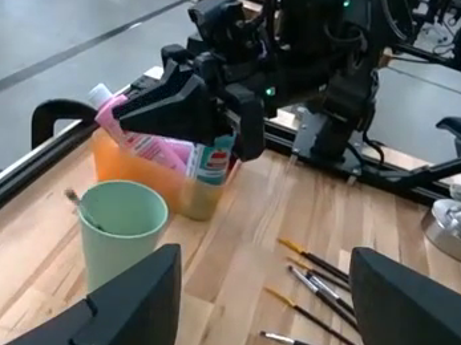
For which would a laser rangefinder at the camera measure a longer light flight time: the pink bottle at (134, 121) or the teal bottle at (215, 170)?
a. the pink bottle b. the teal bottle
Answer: b.
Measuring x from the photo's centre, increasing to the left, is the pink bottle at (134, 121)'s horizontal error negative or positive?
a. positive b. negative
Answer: a.
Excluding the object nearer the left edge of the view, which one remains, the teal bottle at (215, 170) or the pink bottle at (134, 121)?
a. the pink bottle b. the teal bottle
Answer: b.
